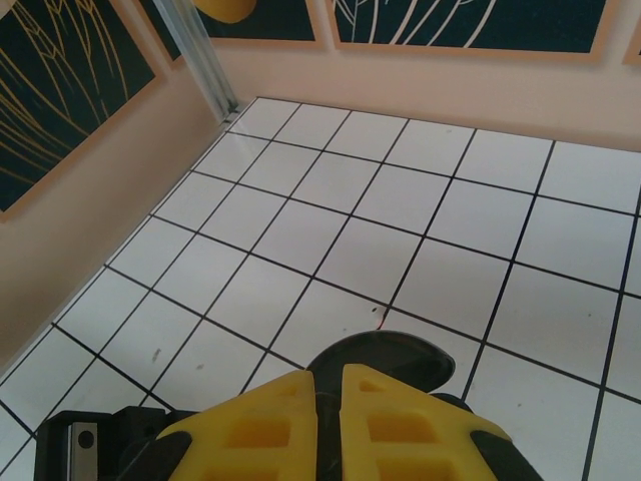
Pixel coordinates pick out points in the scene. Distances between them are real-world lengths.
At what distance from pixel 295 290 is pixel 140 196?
375 mm

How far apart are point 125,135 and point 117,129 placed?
16 mm

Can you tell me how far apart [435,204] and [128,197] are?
0.494 metres

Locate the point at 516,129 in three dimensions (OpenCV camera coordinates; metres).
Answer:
(0.266, -0.156, 0.533)

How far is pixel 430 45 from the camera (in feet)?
1.648

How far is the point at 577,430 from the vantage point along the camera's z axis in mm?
323

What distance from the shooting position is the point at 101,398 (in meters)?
0.446

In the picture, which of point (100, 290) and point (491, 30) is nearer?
point (491, 30)

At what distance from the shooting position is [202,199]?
60.6 centimetres

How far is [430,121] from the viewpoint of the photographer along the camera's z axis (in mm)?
591

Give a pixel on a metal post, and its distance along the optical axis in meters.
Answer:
(201, 55), 0.694 meters

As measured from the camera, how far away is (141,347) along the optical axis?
0.474m

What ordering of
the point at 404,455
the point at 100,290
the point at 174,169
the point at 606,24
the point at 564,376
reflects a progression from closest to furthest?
1. the point at 404,455
2. the point at 564,376
3. the point at 606,24
4. the point at 100,290
5. the point at 174,169

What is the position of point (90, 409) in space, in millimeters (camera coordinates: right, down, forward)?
(-259, 186, 442)

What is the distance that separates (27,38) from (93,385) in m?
0.436

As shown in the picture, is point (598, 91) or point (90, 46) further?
point (90, 46)

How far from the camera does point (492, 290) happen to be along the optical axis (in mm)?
412

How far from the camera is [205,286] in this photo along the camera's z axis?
1.662 ft
